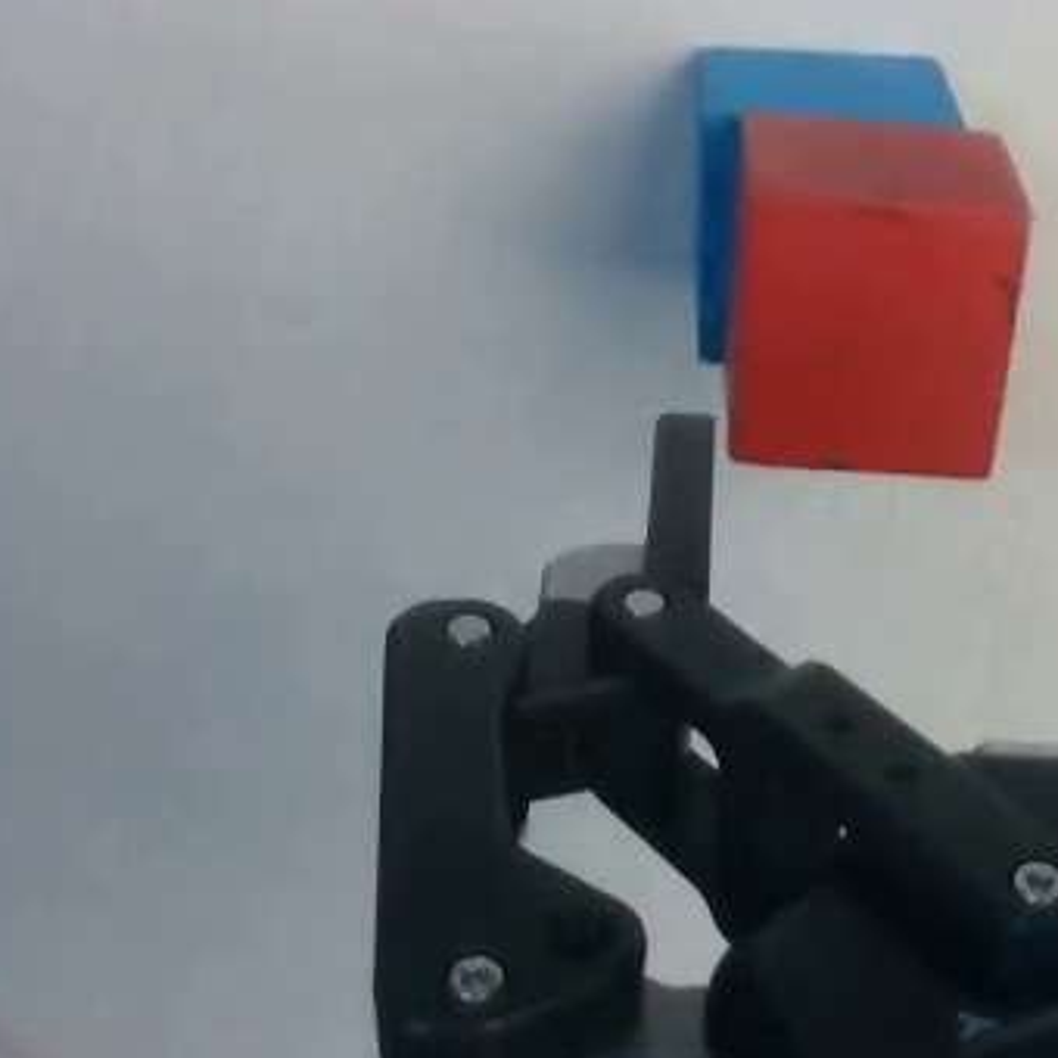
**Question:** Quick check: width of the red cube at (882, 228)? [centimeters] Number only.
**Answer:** 4.9

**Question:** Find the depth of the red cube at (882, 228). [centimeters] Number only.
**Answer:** 31.8

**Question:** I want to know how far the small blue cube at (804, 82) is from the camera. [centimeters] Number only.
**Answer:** 37.9

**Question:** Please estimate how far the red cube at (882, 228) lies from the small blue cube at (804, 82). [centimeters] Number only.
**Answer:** 7.8

